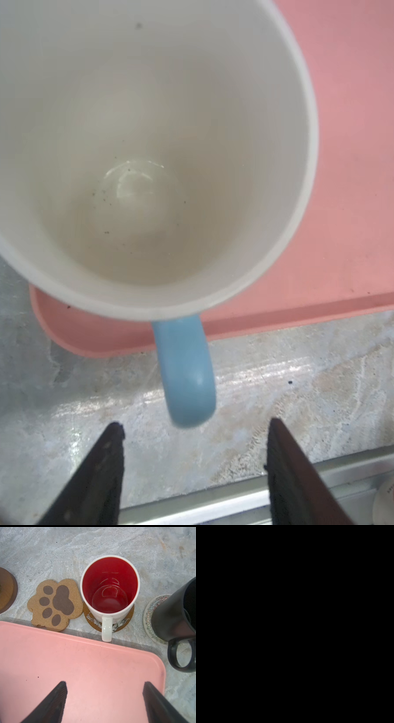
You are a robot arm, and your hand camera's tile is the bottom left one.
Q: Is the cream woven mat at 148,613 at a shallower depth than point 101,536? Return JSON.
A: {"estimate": true}
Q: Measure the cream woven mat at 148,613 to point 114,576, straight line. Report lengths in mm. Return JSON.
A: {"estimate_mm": 107}
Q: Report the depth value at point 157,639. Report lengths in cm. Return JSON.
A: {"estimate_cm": 22.1}
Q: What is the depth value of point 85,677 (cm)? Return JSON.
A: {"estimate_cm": 23.2}
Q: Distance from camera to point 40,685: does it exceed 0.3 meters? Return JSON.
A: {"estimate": false}
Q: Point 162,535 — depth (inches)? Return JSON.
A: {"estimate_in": 10.4}
